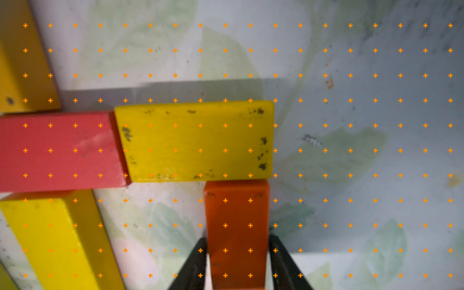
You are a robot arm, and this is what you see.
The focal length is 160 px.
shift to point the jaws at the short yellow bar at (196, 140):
left: 2 cm, up: 6 cm
